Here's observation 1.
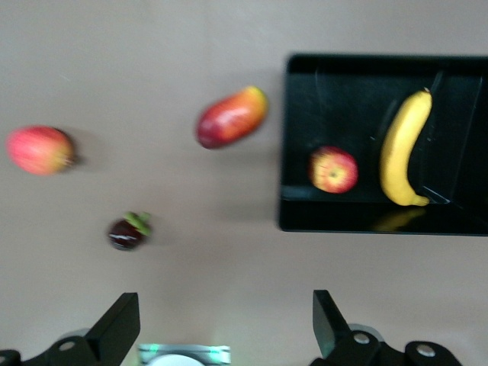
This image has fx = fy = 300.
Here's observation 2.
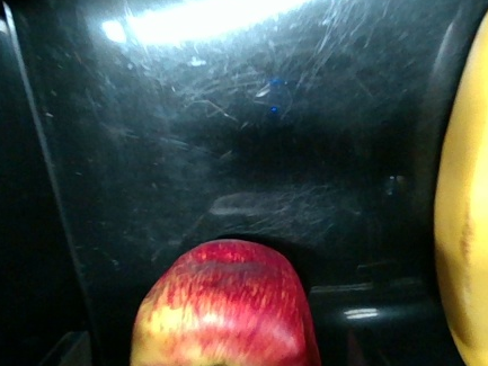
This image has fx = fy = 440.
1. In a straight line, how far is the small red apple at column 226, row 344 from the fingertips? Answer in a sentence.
I estimate 2.8 centimetres.
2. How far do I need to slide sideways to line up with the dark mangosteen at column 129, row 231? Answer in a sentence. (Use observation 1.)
I'd say 18.9 centimetres to the left.
